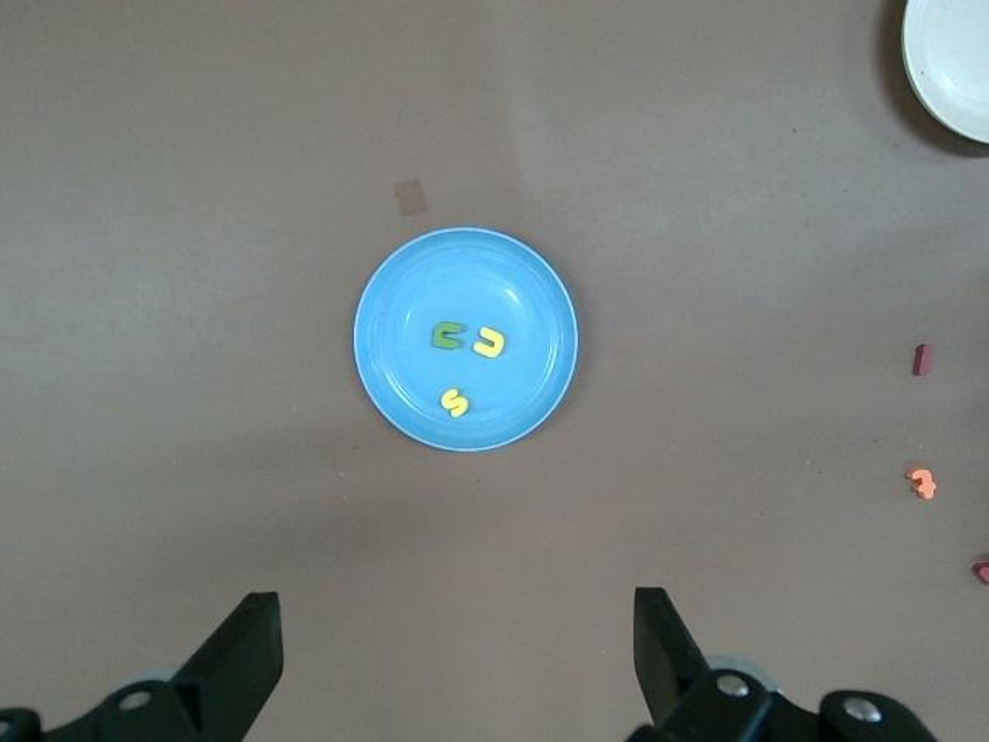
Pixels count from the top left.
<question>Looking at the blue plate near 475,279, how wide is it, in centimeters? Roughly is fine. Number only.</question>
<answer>20</answer>
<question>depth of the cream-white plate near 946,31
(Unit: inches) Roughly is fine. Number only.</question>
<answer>19</answer>
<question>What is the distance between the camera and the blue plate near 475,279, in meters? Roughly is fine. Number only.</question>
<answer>0.54</answer>
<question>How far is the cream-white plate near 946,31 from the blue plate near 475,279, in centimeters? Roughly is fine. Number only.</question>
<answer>44</answer>
